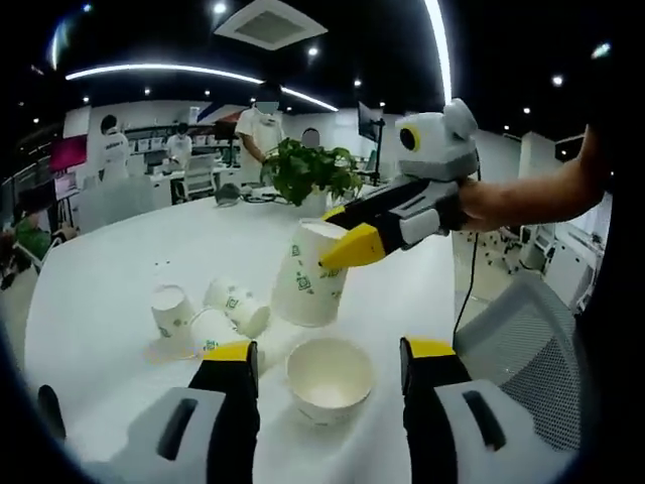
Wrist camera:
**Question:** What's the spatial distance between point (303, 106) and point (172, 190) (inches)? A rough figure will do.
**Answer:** 193 inches

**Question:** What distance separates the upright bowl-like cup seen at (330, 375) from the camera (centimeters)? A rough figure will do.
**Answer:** Approximately 16 centimeters.

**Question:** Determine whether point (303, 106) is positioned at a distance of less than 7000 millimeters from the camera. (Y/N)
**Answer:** Y

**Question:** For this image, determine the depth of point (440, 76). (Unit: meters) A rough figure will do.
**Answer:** Roughly 2.64 meters from the viewpoint.

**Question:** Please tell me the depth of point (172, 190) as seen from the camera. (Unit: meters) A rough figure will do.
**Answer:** Around 2.23 meters.

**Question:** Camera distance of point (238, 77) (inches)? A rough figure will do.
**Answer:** Close to 115 inches.

